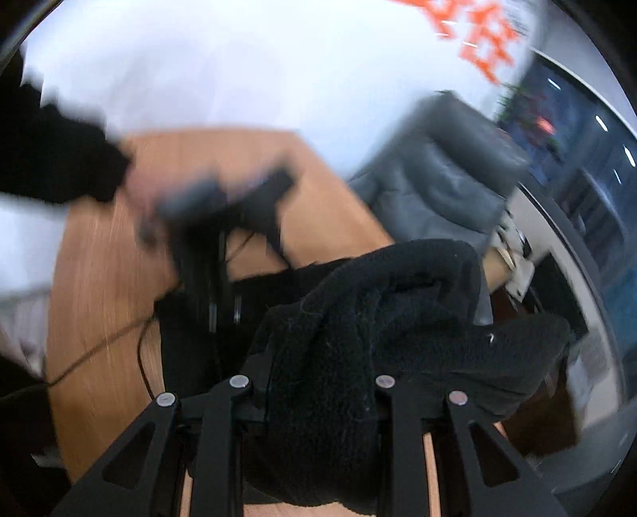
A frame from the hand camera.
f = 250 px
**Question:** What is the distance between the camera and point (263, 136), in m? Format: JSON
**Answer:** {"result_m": 0.725}

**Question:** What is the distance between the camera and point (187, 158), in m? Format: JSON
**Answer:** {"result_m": 0.538}

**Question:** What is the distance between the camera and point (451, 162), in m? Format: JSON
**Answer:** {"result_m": 0.808}

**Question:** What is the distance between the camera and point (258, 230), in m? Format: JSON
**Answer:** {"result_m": 0.228}

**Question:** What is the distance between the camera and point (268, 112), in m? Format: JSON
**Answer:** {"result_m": 0.691}

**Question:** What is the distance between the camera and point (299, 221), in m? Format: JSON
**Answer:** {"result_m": 0.517}

